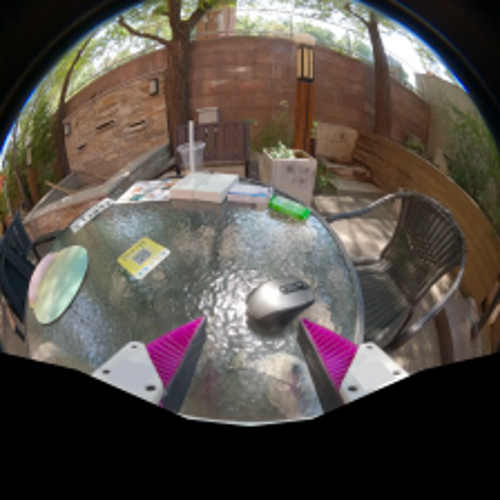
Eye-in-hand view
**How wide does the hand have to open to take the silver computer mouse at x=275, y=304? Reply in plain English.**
Probably around 52 mm.

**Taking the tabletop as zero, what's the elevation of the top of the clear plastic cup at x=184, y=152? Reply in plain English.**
It reaches 111 mm.

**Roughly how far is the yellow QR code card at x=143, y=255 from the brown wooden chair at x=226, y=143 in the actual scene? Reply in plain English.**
roughly 1001 mm

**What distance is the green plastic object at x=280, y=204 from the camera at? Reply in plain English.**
About 421 mm from the camera.

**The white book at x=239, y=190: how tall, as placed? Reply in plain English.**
Its top is 20 mm up.

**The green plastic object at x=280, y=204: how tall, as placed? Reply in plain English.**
I'd say 18 mm.

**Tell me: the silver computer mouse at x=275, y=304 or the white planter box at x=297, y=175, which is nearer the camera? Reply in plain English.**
the silver computer mouse

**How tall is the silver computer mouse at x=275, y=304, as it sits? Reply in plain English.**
It stands 36 mm high.

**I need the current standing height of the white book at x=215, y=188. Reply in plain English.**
It's 27 mm tall.

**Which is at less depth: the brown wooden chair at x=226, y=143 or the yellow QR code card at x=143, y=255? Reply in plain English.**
The yellow QR code card, it seems.

